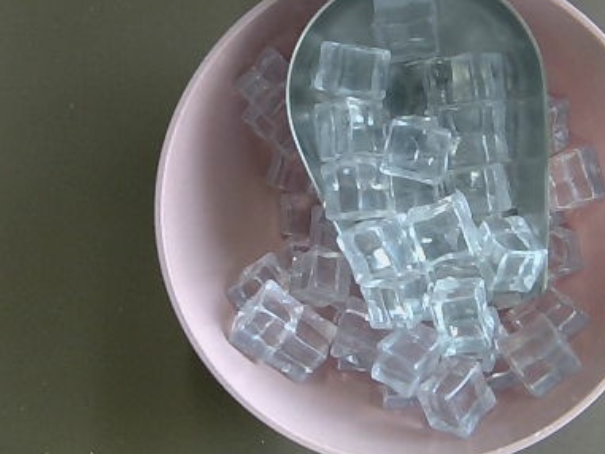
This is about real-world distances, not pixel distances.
**What's the distance between the point at (73, 97) and the point at (373, 275)?**
7.7 inches

**ok so the point at (67, 62) and the point at (373, 275), which one is further away from the camera in this shot**
the point at (67, 62)

**The point at (89, 211) is how far from the camera?**
15.2 inches

**In this image, is the point at (470, 375) over 6.8 inches away from the camera? (yes/no)**
yes

**Let me know the depth of the point at (73, 97).**
15.2 inches

